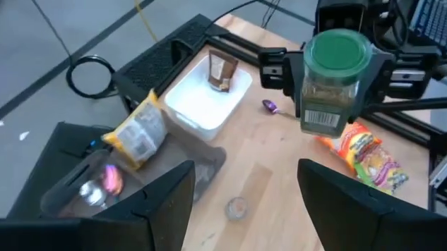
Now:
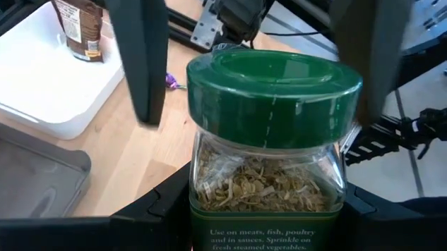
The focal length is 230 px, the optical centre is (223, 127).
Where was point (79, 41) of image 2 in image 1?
[218, 79]
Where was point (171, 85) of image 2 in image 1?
[274, 110]
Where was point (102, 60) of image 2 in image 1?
[228, 91]
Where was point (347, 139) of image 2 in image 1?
[441, 173]
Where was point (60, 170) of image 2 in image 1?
[201, 160]
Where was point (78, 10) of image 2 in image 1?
[223, 61]
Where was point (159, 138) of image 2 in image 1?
[263, 148]
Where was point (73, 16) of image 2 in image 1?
[219, 64]
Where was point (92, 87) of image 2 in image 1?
[221, 109]
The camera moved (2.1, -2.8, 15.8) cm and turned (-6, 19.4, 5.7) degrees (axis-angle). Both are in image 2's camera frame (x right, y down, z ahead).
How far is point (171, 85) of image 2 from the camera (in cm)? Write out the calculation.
In image 1: (274, 110)
Lens distortion: small
Corrected for the turn = (274, 110) rotated by (6, -19.4, -5.7) degrees = (192, 85)
Disparity in x = 192 − 171 = 21 px
Pixels from centre = 192 − 223 = -31 px
Depth = (focal length × move right − pixels from centre × move ahead) ÷ disparity = (230 × 2.1 − (-31) × 15.8) ÷ 21 = (483 − (-489.8)) ÷ 21 = 972.8 ÷ 21 = 46.3 cm
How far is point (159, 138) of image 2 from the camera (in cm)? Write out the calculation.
In image 1: (263, 148)
Lens distortion: small
Corrected for the turn = (263, 148) rotated by (6, -19.4, -5.7) degrees = (185, 123)
Disparity in x = 185 − 159 = 26 px
Pixels from centre = 185 − 223 = -38 px
Depth = (focal length × move right − pixels from centre × move ahead) ÷ disparity = (230 × 2.1 − (-38) × 15.8) ÷ 26 = (483 − (-600.4)) ÷ 26 = 1083.4 ÷ 26 = 41.7 cm
